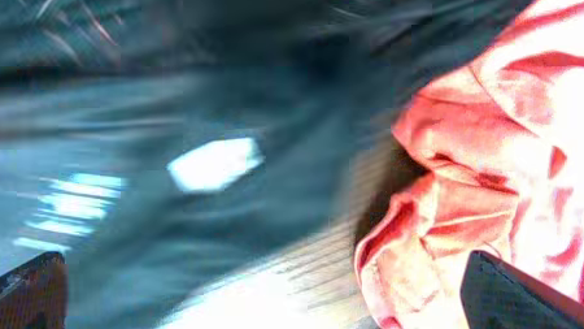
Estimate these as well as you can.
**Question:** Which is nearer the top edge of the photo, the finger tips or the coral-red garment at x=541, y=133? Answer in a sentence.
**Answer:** The coral-red garment at x=541, y=133 is closer to the top edge than the finger tips.

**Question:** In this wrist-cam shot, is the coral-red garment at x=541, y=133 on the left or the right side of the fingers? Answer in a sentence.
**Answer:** It's right for the coral-red garment at x=541, y=133.

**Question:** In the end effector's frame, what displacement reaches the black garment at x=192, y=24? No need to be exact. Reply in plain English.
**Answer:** To get to the black garment at x=192, y=24: 5 centimetres to the left, 2 centimetres up and 20 centimetres forward.

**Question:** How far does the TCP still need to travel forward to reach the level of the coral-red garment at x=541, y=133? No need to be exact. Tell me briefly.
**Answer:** 17 centimetres from the fingertips.

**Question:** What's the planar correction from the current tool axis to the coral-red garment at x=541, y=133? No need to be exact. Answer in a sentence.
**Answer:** In the end effector's frame, pointing the fingers straight at the coral-red garment at x=541, y=133 calls for a shift of 17 centimetres to the right and 4 centimetres down.

